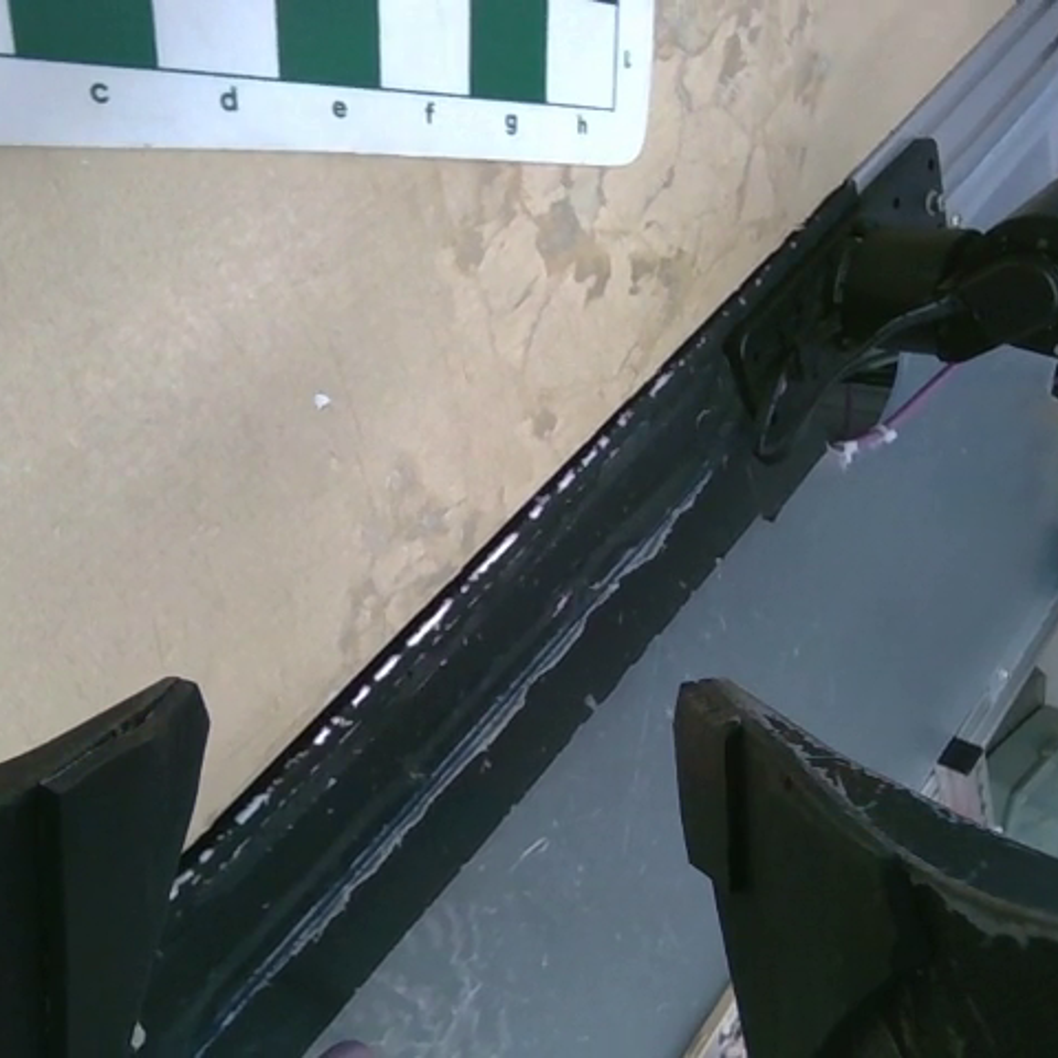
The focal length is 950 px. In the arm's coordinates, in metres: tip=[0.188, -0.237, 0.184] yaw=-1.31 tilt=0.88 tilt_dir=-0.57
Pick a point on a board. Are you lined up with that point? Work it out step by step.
Board: pixel (437, 78)
Spot straight below the gripper: (72, 495)
Offset right in the picture ≈ 0.131 m
Offset up in the picture ≈ 0.124 m
Picture right, in the arm's axes = (cos(yaw), sin(yaw)) = (cos(-1.31), sin(-1.31)) = (0.258, -0.966)
Picture up, in the arm's axes = (-sin(yaw), cos(yaw)) = (0.966, 0.258)
Move = offset right · picture right + offset up · picture up = 0.131 · (0.258, -0.966) + 0.124 · (0.966, 0.258) = (0.154, -0.095) m
Target = tip + move = (0.188, -0.237) + (0.154, -0.095) = (0.342, -0.332) m
Length of the move = √(0.154² + (-0.095)²) = 0.181 m
Lined up (within 0.02 m)? 0.181 ≥ 0.02, so no
